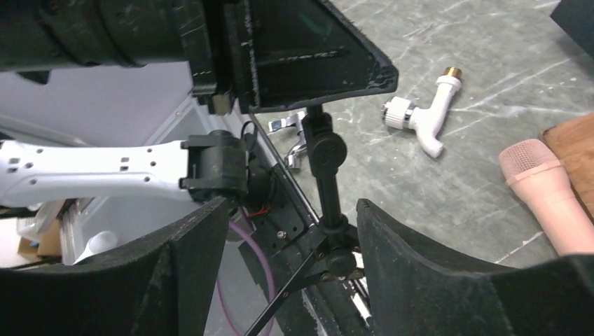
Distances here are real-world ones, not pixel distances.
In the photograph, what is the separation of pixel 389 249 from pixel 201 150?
303 millimetres

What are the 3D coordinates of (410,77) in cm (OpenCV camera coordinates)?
(14.6, -12.0, 40.8)

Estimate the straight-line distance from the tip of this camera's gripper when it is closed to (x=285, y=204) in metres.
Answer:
0.296

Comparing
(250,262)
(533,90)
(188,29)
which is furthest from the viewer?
(250,262)

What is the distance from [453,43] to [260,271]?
40.5cm

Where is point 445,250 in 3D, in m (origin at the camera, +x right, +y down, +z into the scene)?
(0.039, 0.023, 0.084)

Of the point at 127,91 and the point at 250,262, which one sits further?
the point at 127,91

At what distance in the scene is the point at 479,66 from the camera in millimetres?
369

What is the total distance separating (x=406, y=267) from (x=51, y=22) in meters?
0.160

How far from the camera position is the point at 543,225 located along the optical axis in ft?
0.920

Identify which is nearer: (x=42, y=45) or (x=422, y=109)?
(x=42, y=45)

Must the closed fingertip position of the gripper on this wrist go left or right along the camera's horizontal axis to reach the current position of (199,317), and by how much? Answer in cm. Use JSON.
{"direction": "left", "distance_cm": 3.2}

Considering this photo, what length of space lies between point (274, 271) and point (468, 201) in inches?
10.32

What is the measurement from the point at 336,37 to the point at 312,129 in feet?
0.165

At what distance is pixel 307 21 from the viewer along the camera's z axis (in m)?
0.143

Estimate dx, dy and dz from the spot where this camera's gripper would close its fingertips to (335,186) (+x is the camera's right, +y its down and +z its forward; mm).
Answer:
(27, -6, 53)

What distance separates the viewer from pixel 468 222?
0.332m

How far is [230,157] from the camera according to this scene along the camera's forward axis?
0.356 meters

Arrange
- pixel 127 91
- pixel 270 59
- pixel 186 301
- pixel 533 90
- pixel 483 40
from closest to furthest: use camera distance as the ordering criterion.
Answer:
pixel 186 301 → pixel 270 59 → pixel 533 90 → pixel 483 40 → pixel 127 91

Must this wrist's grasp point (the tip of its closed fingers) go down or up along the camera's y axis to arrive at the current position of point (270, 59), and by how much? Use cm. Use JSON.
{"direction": "up", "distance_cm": 6.9}

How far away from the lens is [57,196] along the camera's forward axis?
1.098 feet

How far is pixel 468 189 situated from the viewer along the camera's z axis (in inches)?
13.41

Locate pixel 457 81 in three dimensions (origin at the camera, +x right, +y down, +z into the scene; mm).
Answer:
(183, -101, 357)

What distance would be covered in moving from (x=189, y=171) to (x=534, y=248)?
370mm

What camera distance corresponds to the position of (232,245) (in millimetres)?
474

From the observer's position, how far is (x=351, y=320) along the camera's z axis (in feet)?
1.193

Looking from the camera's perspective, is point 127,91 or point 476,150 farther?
point 127,91
